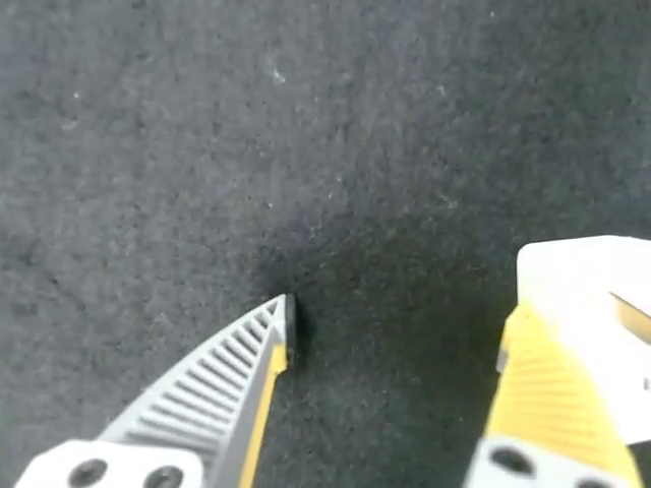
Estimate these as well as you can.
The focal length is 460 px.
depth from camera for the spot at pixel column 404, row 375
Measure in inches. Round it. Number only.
5
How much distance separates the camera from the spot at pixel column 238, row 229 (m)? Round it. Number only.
0.11
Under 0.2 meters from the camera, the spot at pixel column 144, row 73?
yes
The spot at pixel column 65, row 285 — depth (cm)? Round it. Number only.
11
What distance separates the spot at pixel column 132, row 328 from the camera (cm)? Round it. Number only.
12
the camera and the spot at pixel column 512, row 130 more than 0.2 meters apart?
no
